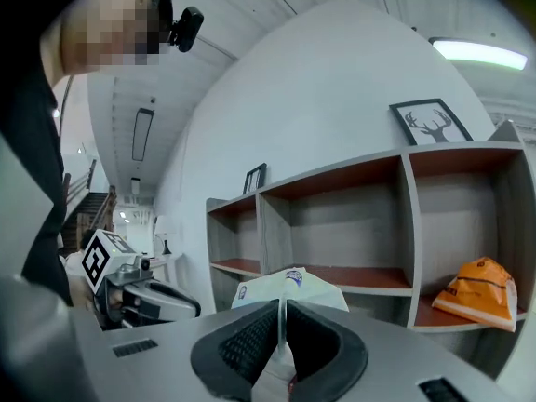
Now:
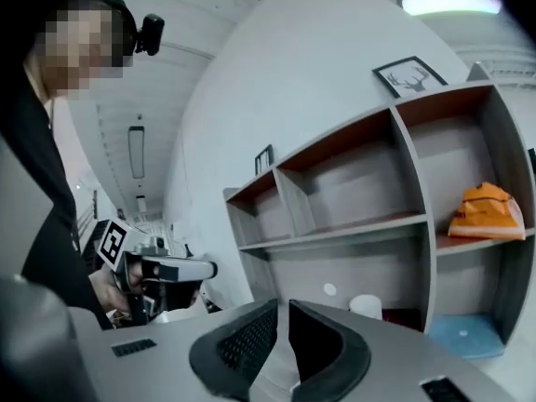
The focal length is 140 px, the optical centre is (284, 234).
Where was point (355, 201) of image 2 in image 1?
[339, 245]
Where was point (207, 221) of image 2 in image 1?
[191, 223]
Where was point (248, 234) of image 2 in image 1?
[225, 250]
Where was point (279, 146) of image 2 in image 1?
[274, 167]
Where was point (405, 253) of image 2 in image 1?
[382, 311]
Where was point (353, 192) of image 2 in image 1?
[339, 235]
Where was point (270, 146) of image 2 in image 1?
[264, 165]
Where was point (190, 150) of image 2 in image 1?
[191, 146]
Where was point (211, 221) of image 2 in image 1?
[194, 224]
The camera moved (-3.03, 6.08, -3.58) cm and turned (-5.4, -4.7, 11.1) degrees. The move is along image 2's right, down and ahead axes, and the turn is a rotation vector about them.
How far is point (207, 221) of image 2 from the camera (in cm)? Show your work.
Match in image 1: (191, 223)
Lens distortion: too large to triangulate
Depth by eye ≈ 108.3 cm
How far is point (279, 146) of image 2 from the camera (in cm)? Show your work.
Match in image 1: (274, 167)
Lens distortion: too large to triangulate
Depth by eye ≈ 49.0 cm
